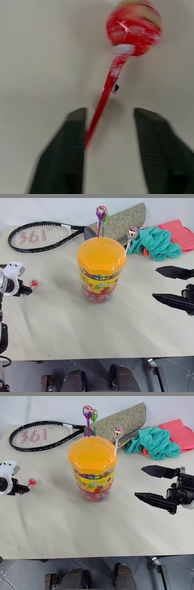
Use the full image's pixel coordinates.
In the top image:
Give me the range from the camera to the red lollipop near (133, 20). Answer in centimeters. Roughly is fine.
10 cm from the camera.
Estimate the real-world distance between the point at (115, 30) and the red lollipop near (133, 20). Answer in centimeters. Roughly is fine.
Close to 1 cm.
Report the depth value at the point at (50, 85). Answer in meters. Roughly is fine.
The camera is 0.10 m from the point at (50, 85).
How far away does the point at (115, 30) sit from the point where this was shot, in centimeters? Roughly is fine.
10 cm, roughly.
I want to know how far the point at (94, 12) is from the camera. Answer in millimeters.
It's 100 mm away.
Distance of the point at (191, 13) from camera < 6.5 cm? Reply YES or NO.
NO
